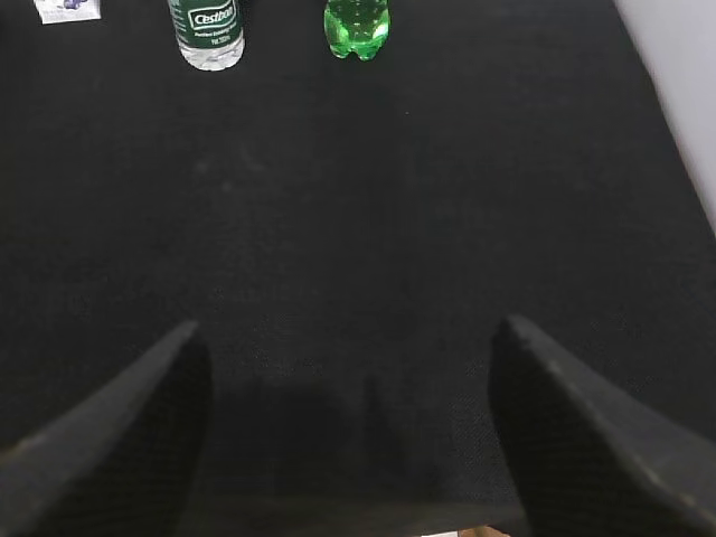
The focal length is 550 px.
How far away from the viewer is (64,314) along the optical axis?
1.136 feet

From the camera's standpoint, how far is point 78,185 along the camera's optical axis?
40.1cm

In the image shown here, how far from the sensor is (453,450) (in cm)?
31.9

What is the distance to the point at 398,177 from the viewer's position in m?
0.43

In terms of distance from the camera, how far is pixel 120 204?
0.40 meters

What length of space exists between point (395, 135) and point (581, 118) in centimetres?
16.2

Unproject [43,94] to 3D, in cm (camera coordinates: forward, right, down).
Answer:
(44.8, -25.7, -12.4)

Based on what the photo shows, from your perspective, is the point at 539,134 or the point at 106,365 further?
the point at 539,134

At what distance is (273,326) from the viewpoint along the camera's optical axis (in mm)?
352

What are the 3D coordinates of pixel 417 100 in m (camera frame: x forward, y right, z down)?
(0.475, 0.050, -0.128)

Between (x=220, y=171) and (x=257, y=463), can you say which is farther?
(x=220, y=171)

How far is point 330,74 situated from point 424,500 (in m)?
0.35

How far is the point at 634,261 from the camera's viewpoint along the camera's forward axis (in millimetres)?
395

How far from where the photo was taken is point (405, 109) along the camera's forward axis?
0.47 metres

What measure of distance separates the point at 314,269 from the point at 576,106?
27.6 cm

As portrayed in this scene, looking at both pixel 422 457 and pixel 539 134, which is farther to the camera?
pixel 539 134

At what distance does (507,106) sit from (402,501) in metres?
0.33
